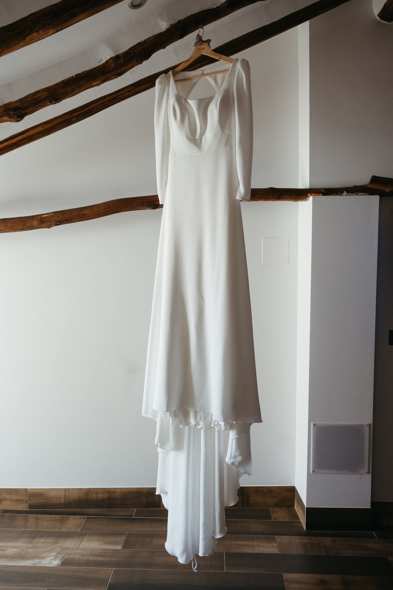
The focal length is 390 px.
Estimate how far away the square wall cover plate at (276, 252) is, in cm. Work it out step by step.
Opposite edges: (275, 237), (275, 264)
Physical size ~ 14.5 cm
Size in pixels = 264 - 237 = 27 px
Depth = focal length * physical size / size in pixels = 390 * 14.5 / 27 = 209.4 cm
